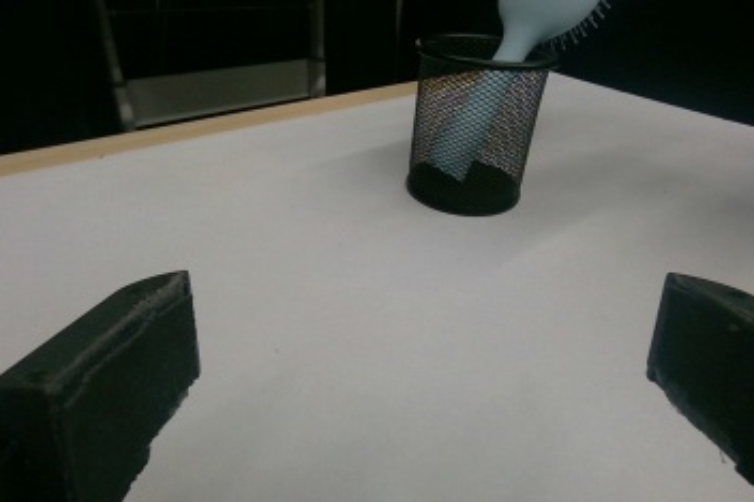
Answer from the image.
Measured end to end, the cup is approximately 12.6 cm.
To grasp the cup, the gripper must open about 7.4 cm.
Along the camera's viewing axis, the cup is 27.9 cm out.
